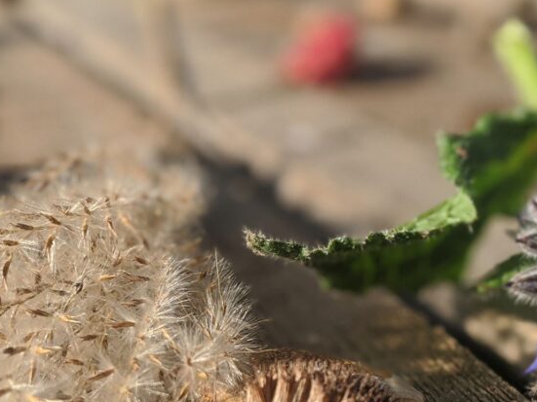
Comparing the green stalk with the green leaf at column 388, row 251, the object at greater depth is the green stalk.
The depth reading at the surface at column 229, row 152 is 341 millimetres.
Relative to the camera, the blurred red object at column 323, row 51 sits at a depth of 385 millimetres.
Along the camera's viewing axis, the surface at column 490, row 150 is 240 millimetres out.
